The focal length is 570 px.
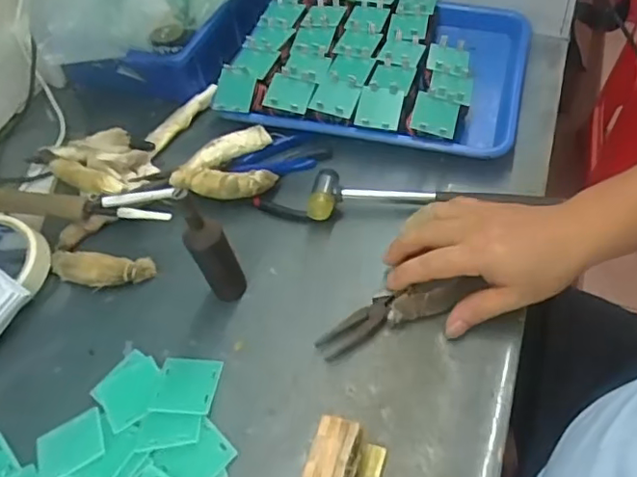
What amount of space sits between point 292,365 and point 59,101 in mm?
466

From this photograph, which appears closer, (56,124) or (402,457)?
(402,457)

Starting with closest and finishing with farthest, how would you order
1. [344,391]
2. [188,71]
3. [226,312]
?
1. [344,391]
2. [226,312]
3. [188,71]

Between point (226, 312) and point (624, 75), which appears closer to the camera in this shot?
point (226, 312)

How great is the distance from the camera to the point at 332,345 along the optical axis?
19.28 inches

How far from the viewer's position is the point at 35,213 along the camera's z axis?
0.586 metres

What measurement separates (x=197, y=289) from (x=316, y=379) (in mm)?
141

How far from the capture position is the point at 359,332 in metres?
0.492

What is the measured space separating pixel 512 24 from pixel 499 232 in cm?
37.7

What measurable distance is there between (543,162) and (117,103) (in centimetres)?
49.8

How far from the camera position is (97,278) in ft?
1.816

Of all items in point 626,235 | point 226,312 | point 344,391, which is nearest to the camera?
point 626,235

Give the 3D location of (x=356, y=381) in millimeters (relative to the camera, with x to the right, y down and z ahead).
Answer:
(33, 114, 481)

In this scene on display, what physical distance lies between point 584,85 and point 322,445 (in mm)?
1499

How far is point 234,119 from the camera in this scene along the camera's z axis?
0.628 meters

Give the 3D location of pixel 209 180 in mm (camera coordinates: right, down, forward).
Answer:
(-102, -57, 574)

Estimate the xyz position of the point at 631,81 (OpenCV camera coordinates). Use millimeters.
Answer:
(797, -399, 1335)

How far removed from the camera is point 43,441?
19.24 inches

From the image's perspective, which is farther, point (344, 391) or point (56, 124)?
point (56, 124)

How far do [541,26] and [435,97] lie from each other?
0.235m

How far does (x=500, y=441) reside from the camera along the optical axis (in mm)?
431

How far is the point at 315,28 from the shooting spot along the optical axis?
660mm

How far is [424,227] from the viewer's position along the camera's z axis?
484 mm
